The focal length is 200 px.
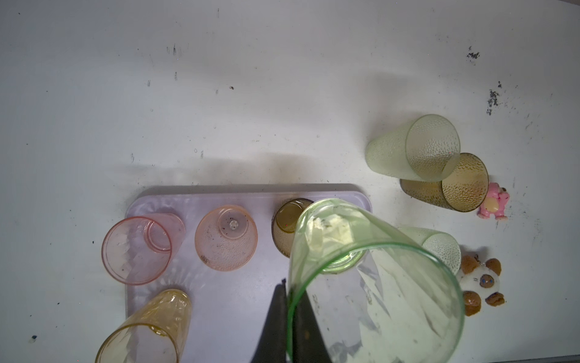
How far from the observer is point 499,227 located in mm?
414

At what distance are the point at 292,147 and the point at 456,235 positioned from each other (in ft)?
1.157

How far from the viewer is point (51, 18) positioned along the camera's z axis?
0.925 ft

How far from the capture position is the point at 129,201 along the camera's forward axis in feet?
0.999

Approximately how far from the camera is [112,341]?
23.3 cm

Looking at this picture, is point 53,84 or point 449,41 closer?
point 53,84

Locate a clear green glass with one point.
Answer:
(377,284)

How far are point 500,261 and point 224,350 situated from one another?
0.537m

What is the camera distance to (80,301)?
297 millimetres

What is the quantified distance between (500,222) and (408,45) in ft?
1.216

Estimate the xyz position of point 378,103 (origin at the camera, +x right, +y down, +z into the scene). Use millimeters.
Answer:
(157, -130, 366)

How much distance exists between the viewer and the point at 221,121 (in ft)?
1.058

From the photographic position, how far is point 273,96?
335mm

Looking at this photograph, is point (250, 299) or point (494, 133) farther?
point (494, 133)

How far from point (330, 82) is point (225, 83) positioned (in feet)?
0.573

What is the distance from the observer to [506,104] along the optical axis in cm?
41.1

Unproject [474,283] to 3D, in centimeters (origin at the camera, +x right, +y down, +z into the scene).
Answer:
(32.3, 16.7, 36.8)
